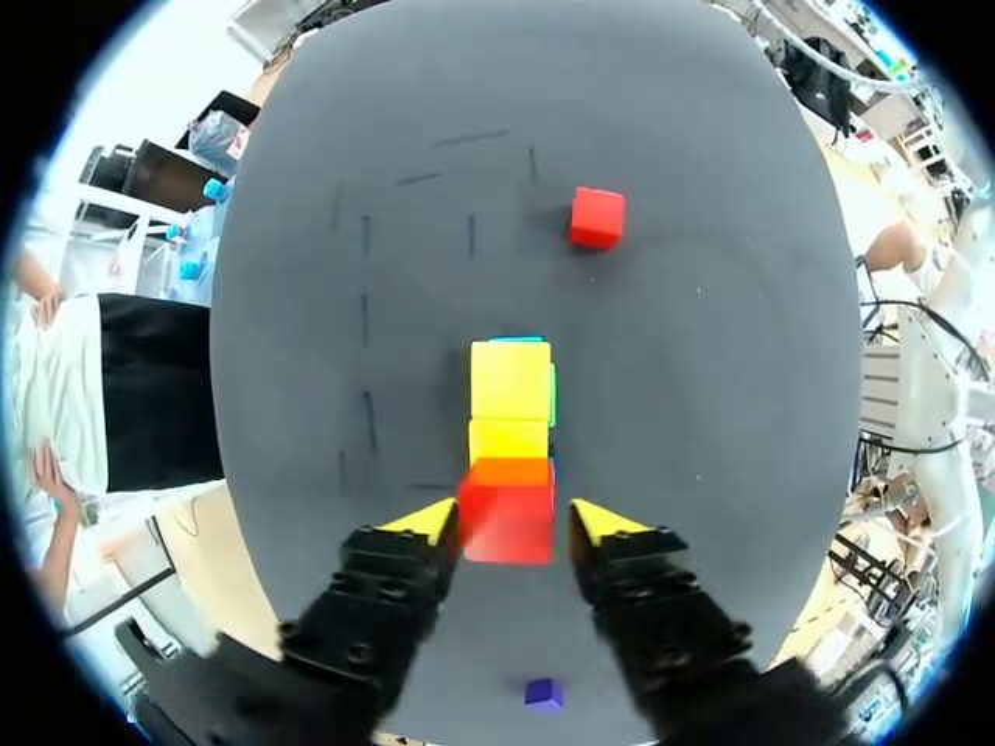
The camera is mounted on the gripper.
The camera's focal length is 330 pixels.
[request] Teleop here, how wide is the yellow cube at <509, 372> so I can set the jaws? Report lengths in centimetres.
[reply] ~3.0 centimetres
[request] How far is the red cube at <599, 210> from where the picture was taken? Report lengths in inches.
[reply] ~6.8 inches
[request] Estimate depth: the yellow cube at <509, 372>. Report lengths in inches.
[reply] ~4.9 inches
